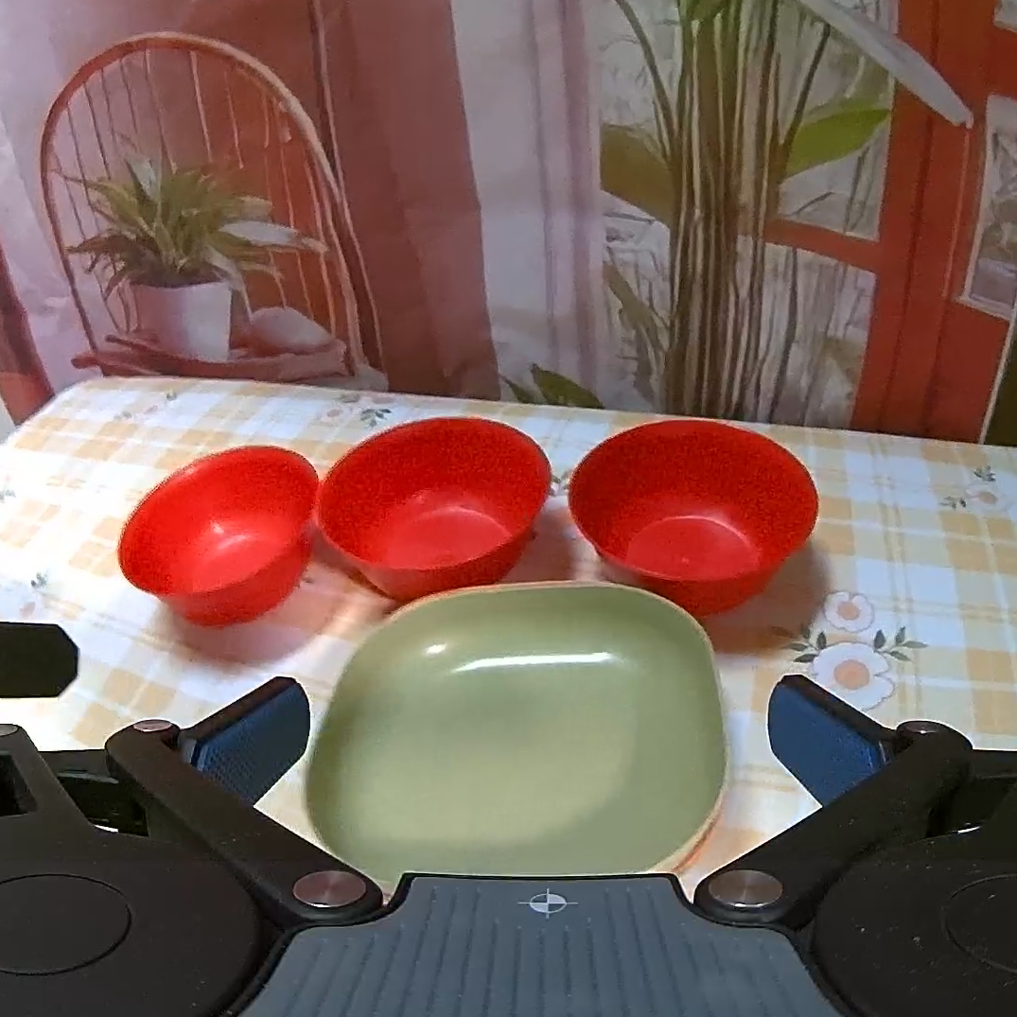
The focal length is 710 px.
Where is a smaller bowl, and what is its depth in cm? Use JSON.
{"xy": [432, 505], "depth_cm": 40.0}
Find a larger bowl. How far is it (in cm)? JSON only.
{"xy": [512, 727], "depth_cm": 29.2}
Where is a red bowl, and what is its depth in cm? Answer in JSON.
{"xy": [701, 509], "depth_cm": 38.1}
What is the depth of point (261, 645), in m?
0.343
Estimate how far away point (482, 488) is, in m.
0.394
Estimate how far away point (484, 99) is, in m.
0.429
